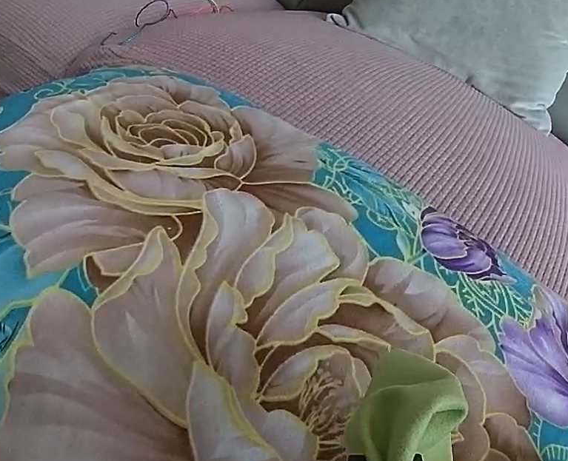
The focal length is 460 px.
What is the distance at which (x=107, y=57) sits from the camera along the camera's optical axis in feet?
1.555

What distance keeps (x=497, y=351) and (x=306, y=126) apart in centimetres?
24.7

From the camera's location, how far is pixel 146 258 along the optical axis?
0.216 meters

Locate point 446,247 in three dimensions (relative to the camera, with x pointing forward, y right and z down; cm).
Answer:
(30.1, 11.1, 0.9)

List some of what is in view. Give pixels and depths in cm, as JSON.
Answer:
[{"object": "green cloth", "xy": [406, 427], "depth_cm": 10.0}, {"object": "pink-covered grey sofa", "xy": [454, 88], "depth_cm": 60.9}, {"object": "floral blanket", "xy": [98, 317], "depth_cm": 18.4}]

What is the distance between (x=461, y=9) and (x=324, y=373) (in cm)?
68.4

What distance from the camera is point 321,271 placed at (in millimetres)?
245

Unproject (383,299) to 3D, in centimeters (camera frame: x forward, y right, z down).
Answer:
(24.4, 5.4, 3.8)

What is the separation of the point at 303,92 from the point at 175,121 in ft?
0.542

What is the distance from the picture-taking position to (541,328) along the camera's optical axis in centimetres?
26.8

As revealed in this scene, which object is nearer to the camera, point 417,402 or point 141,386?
point 417,402

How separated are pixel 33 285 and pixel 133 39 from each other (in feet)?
1.376

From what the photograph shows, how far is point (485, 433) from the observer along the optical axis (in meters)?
0.194

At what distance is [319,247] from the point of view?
259 mm

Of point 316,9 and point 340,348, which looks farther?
point 316,9

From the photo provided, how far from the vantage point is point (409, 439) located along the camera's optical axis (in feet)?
0.318

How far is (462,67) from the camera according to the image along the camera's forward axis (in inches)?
25.68

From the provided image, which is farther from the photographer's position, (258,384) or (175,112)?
(175,112)
